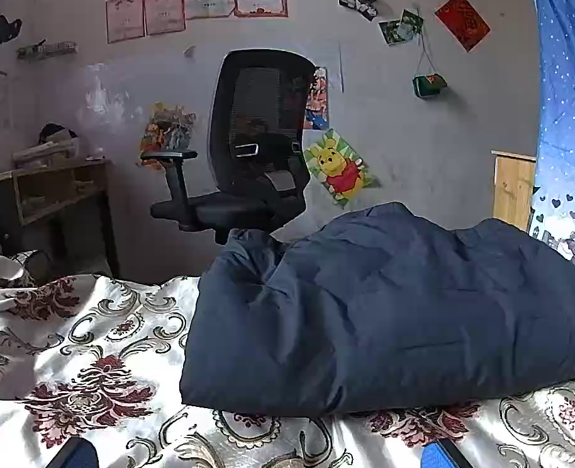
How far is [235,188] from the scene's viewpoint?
3.918 ft

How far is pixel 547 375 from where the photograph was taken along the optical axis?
1.090 ft

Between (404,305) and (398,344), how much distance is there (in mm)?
40

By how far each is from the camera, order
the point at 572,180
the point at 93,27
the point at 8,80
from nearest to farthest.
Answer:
the point at 572,180
the point at 8,80
the point at 93,27

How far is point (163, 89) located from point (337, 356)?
6.330 ft

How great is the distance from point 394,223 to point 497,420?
0.26m

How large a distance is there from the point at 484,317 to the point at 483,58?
244.4 centimetres

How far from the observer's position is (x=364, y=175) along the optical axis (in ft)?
7.15

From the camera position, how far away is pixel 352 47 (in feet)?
6.59

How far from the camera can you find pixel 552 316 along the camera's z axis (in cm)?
35.1

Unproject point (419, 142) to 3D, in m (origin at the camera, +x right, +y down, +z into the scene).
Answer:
(0.776, -0.573, 2.191)

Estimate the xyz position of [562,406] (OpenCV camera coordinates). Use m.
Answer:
(0.313, 0.166, 0.320)

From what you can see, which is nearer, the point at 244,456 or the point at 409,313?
the point at 244,456

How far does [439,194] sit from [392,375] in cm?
217.2

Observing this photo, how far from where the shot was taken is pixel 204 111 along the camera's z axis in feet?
6.42

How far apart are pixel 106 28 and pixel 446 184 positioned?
215.0 centimetres

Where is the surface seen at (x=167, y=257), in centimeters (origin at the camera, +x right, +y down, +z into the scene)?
(-65.8, 11.3, 206.3)

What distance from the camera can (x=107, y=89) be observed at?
1823 mm

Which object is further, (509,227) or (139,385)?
(509,227)

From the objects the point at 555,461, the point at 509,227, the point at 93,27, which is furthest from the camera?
the point at 93,27

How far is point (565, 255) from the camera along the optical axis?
984 mm

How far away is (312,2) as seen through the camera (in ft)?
6.29

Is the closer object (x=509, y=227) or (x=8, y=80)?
(x=509, y=227)
